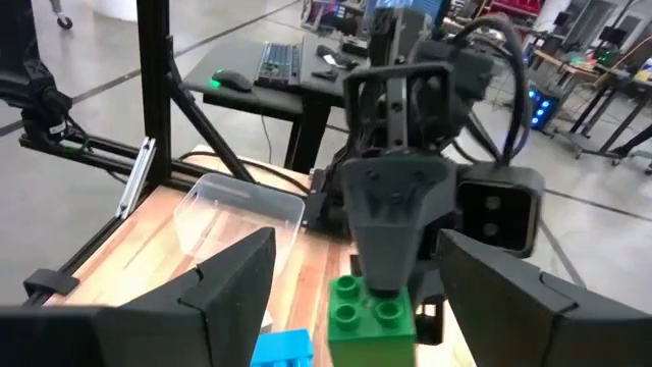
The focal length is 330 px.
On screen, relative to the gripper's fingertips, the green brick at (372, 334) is lower.
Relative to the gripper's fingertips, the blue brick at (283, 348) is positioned 0.068 m to the left, 0.302 m down and 0.240 m forward.
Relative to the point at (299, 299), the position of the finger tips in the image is higher.
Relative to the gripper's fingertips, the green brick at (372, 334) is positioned 0.006 m to the right, 0.038 m down and 0.002 m back.
